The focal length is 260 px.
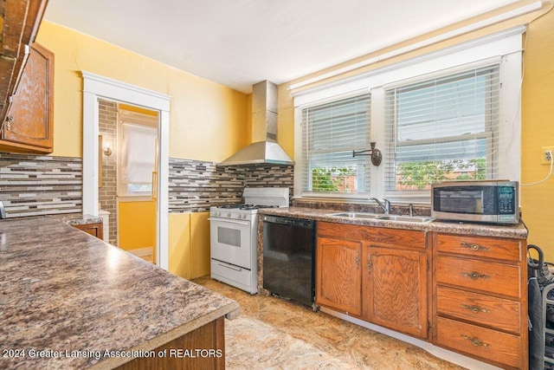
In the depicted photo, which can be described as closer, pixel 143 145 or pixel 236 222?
pixel 236 222

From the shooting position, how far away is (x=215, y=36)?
7.89ft

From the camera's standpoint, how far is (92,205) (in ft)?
7.98

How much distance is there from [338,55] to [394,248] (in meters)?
1.97

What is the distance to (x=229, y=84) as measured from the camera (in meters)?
3.52

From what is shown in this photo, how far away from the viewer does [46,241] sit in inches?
47.0

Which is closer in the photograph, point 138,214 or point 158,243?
point 158,243

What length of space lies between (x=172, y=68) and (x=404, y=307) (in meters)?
3.27

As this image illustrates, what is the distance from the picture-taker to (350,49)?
2625 millimetres

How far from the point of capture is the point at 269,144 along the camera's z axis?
3.28 m

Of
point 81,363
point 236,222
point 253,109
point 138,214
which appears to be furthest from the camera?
point 138,214

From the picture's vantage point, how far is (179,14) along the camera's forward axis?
2094 mm

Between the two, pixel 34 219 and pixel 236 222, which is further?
pixel 236 222

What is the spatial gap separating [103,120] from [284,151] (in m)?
2.72

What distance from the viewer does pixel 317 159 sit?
317cm

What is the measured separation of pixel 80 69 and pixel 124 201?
2258 millimetres

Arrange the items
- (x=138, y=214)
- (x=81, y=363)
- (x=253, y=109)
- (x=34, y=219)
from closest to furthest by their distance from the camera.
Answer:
(x=81, y=363) → (x=34, y=219) → (x=253, y=109) → (x=138, y=214)

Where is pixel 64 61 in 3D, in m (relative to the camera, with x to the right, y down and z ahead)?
(-1.84, -1.07, 2.29)

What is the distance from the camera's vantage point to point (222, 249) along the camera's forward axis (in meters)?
3.08

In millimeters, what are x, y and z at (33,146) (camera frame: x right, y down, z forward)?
(-1742, -272, 1894)

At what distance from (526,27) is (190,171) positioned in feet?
10.8

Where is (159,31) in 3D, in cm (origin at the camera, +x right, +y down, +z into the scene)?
(-103, -135, 233)

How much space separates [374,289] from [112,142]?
403cm
